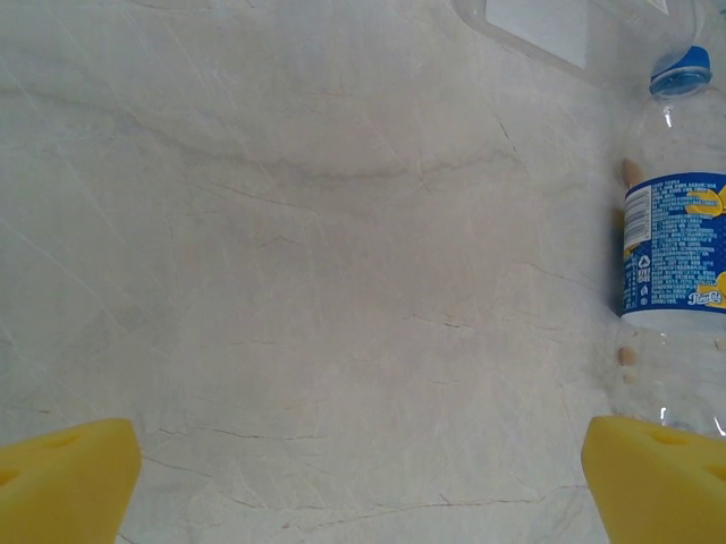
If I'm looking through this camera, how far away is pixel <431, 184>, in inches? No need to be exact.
About 9 in.
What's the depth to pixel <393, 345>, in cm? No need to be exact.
About 20 cm.
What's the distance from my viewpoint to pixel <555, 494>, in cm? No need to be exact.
About 23 cm.
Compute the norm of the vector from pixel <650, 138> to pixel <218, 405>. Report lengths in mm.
About 335 mm.
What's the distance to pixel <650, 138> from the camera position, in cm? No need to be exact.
About 31 cm.
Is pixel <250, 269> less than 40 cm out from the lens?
Yes.
